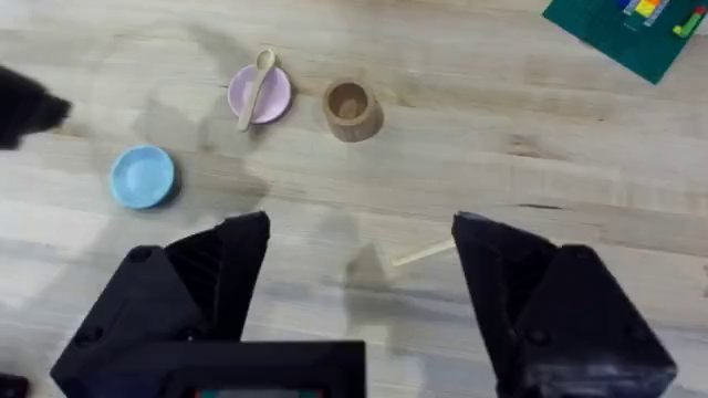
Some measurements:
Kindly provide the distance between the pink plate at pixel 273,101 and the container at pixel 351,110.
(A) 101 millimeters
(B) 57 millimeters
(C) 32 millimeters
A

How far should the jaws open to grab the small round light-blue plate at pixel 142,175?
(A) 79 millimeters
(B) 149 millimeters
(C) 524 millimeters
(D) 279 millimeters
A

